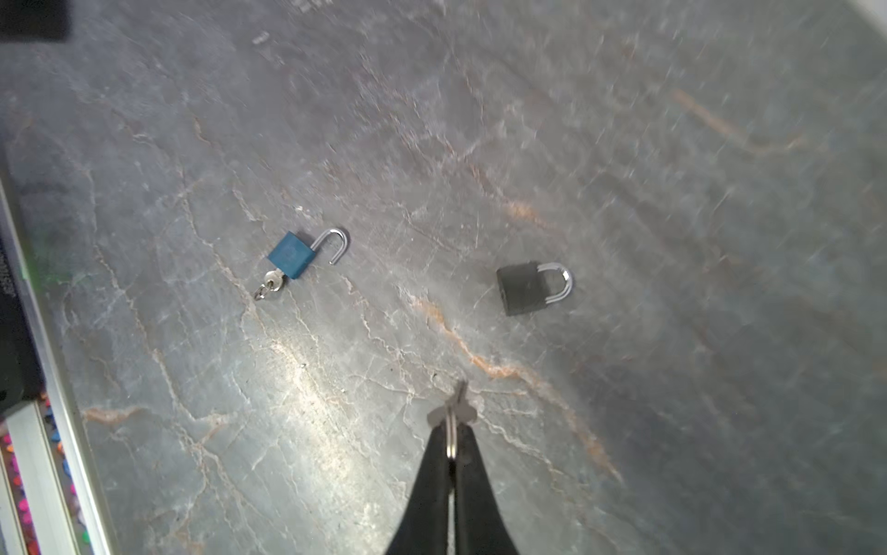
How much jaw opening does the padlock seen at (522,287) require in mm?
31
